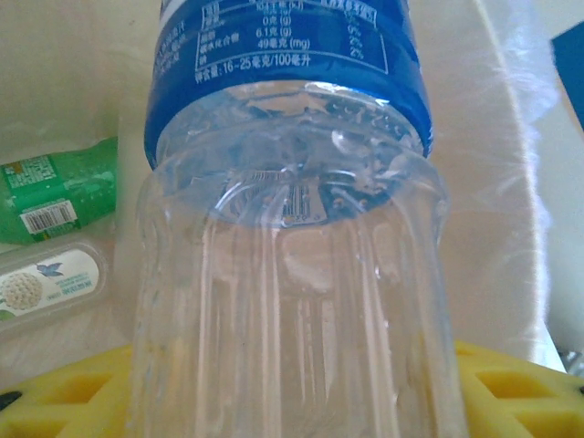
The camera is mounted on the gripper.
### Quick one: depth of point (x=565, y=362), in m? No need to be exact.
0.60 meters

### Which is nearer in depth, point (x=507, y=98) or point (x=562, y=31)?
point (x=562, y=31)

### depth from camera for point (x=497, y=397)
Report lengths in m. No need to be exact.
0.07 meters

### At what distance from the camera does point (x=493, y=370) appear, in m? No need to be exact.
0.07 meters

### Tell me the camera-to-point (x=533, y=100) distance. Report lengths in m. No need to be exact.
0.54 meters

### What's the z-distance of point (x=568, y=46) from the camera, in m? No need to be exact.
0.48 meters

